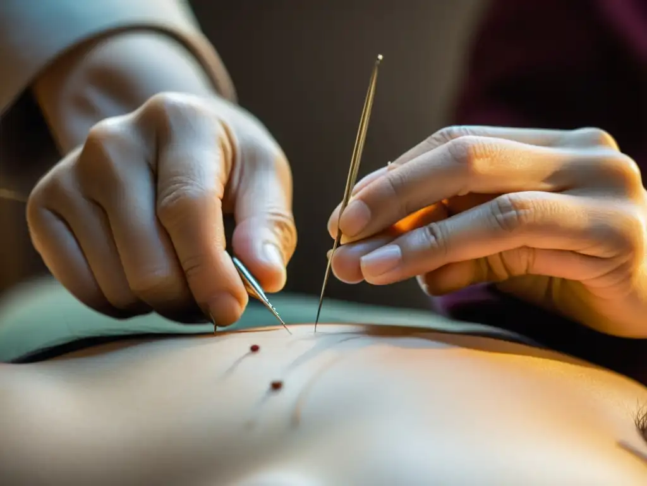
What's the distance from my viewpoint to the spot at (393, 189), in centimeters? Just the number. 35.8
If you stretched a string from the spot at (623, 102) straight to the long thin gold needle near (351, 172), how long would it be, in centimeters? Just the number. 22.3
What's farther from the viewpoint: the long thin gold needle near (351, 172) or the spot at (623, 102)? spot at (623, 102)
